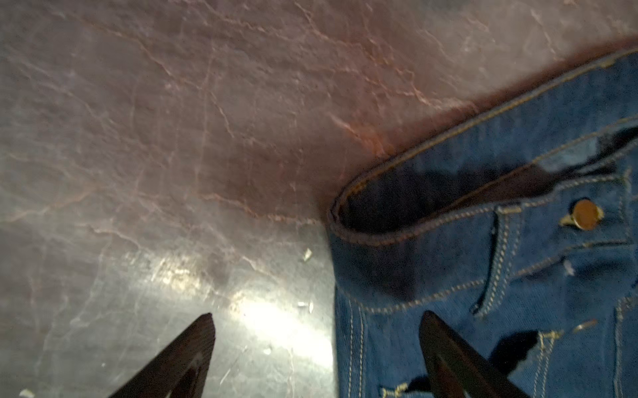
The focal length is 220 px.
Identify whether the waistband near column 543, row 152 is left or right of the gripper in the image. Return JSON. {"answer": "right"}
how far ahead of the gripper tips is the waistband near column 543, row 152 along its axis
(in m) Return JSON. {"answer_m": 0.062}
